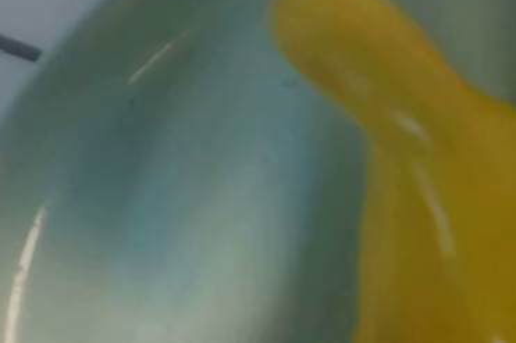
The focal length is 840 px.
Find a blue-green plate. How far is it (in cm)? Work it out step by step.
Position in the image: (149, 245)
Edge pixels: (45, 58), (354, 309)
Span in pixels = sqrt((354 - 45)**2 + (309 - 58)**2) = 398 px
Actual span ~ 7.1 cm
Distance = focal length * actual span / span in pixels = 840 * 7.1 / 398 = 15.0 cm
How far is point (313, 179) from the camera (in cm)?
14.9
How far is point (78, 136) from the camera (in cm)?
14.4
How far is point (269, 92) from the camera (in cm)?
14.4
